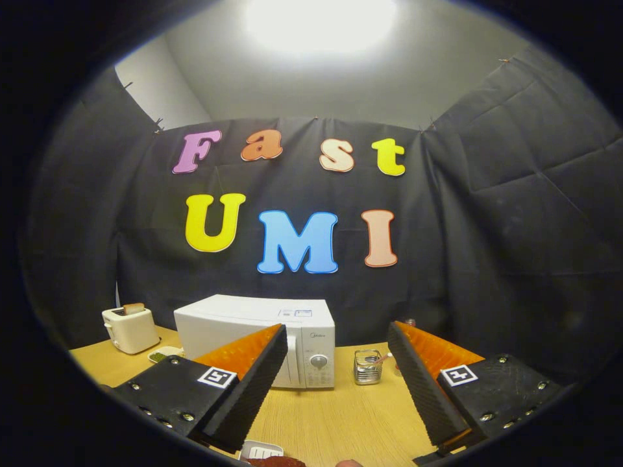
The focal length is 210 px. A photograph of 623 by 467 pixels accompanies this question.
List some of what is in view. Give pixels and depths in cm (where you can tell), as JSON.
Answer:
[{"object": "wooden desk", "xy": [334, 416]}, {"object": "white microwave", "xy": [224, 323], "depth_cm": 40.5}, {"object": "white toaster", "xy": [130, 329]}, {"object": "small dish", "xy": [165, 353]}, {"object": "small glass jar", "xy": [368, 367]}]

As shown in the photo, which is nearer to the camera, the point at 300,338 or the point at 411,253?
the point at 300,338

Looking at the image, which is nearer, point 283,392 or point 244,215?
point 283,392

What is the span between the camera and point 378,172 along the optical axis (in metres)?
0.997

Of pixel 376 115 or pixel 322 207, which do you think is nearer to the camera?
pixel 322 207

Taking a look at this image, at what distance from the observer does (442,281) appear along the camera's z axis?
2.492 ft

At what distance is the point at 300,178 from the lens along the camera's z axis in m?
0.974

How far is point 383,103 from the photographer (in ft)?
5.506

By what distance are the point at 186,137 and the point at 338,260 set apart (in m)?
1.206

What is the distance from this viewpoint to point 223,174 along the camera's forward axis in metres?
0.976

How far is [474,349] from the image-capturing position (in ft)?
1.505

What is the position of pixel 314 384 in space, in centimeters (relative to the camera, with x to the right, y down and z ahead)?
(-1.0, 41.8, 38.9)

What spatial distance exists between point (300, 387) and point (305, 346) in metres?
0.158

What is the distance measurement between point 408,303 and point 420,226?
40.8 cm

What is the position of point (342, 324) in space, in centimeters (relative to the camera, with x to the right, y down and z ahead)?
(12.3, 44.2, 81.5)

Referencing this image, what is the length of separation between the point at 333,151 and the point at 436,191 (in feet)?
1.847

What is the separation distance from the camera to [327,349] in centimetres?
39.8

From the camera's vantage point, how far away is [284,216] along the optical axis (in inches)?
36.46
